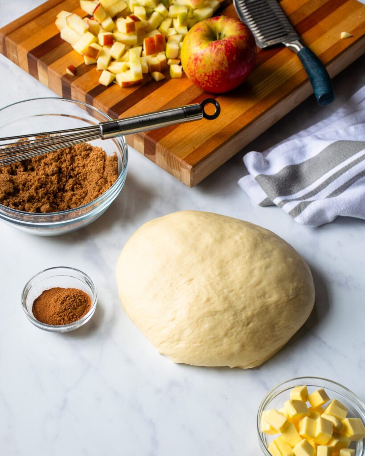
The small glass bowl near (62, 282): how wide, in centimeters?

7.5 cm

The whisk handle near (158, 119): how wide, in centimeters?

1.7 cm

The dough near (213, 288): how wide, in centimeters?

18.5 cm

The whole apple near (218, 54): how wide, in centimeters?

8.0 cm

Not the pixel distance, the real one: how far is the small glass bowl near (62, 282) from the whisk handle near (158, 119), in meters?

0.191 m

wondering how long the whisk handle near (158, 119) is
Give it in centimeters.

12.2 cm

